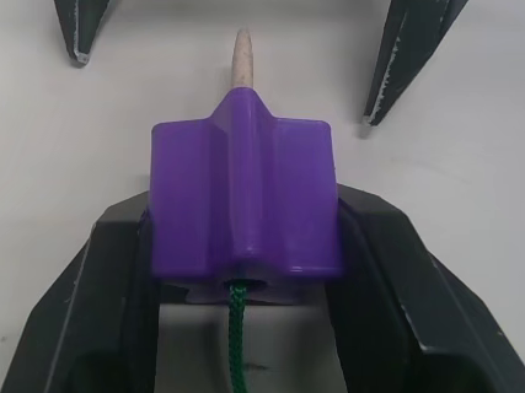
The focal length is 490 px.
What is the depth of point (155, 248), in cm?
7.7
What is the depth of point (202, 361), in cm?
8.8
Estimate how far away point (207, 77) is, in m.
0.122
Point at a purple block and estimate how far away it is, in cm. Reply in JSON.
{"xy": [245, 202], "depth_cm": 7.4}
